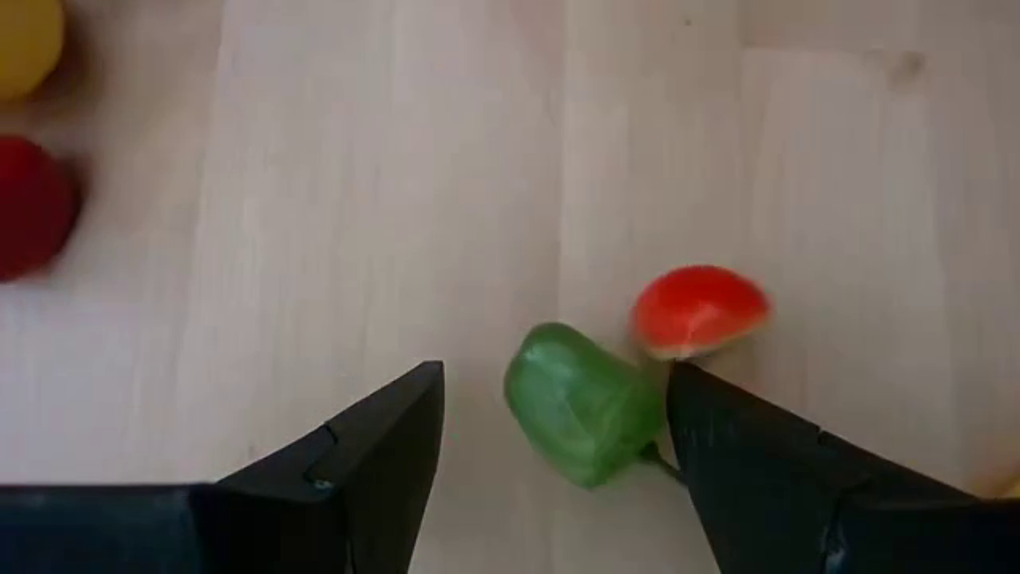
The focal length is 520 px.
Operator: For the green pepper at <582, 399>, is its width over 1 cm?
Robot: Yep.
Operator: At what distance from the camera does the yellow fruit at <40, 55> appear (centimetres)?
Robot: 12.0 cm.
